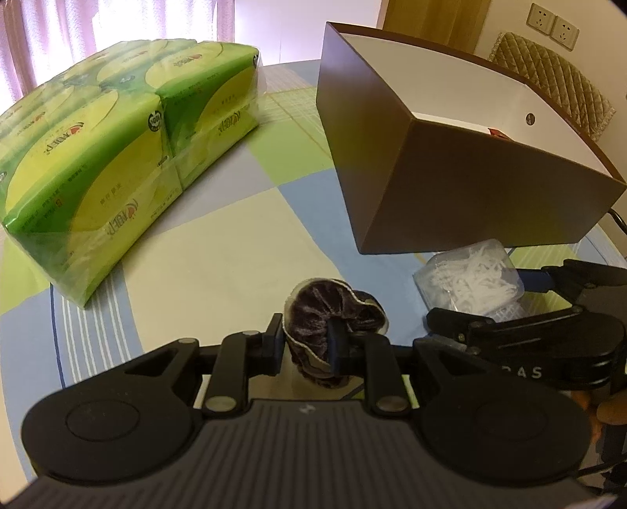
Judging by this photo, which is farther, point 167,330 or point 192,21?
point 192,21

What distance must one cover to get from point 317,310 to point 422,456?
0.098 m

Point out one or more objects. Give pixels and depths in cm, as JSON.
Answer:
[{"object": "scrunchie", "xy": [333, 313], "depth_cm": 13.8}]

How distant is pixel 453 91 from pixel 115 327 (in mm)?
477

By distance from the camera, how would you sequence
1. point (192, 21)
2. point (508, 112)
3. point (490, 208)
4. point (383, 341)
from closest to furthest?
point (383, 341) → point (490, 208) → point (508, 112) → point (192, 21)

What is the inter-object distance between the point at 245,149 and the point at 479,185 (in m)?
0.219

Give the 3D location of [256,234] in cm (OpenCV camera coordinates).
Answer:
(-3.9, -1.2, 22.1)

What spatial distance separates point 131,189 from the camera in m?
0.167

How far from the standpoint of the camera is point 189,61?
0.199 metres

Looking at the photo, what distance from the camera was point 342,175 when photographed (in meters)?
0.254

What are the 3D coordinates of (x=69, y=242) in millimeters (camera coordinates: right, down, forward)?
(-139, -4, 129)

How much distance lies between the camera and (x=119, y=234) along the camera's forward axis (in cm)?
17.1

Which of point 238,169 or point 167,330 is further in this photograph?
point 238,169

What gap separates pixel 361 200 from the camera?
20.9cm

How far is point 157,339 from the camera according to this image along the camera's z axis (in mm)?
165

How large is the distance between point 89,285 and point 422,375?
0.660ft

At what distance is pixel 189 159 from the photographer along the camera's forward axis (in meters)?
0.217

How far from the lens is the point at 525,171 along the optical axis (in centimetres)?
15.4
